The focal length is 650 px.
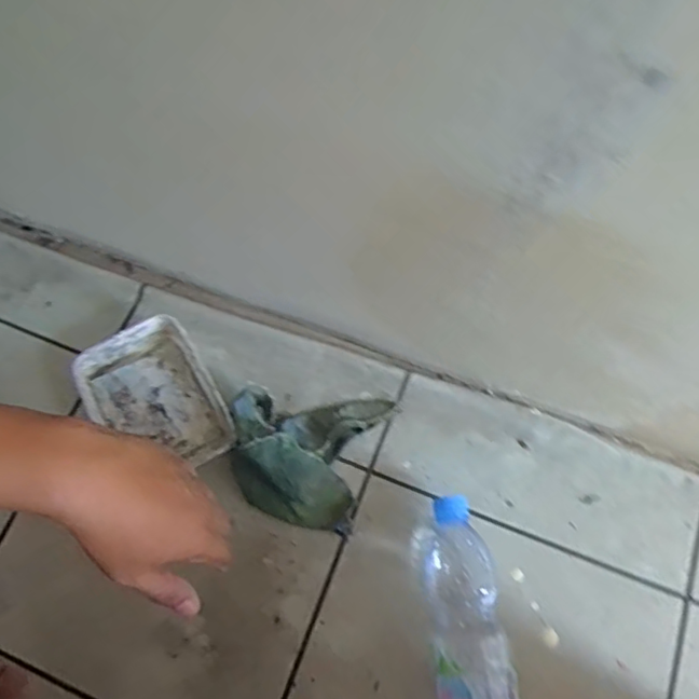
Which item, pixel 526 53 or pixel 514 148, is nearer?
pixel 526 53

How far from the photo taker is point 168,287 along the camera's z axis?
0.774 meters

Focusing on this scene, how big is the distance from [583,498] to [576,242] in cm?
32.1

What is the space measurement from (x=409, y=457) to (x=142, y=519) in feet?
1.142

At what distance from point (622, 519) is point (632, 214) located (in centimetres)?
36.5

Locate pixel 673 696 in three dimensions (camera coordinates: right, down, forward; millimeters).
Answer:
(287, 307, 576)

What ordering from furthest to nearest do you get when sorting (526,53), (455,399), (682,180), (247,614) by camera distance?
(455,399) → (247,614) → (682,180) → (526,53)

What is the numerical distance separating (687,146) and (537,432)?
1.269ft

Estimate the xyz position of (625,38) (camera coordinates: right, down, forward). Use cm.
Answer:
(12.5, -14.1, 29.5)

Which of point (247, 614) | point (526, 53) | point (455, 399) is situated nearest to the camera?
point (526, 53)

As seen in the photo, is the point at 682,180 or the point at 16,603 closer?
the point at 682,180

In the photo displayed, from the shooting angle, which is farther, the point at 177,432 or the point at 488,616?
the point at 177,432

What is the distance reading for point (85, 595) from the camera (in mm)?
622

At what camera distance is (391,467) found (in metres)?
0.670

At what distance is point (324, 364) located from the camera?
2.341 ft

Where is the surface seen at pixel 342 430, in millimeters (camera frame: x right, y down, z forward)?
(-7, 84, 673)

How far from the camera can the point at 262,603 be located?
626 millimetres

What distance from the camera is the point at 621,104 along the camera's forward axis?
32.6 cm

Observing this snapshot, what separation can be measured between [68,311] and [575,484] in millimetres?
599

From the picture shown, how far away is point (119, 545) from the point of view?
0.371 metres

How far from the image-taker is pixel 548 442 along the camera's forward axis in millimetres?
669

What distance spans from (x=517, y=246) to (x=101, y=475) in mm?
310

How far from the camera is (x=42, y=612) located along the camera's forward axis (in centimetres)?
62.6
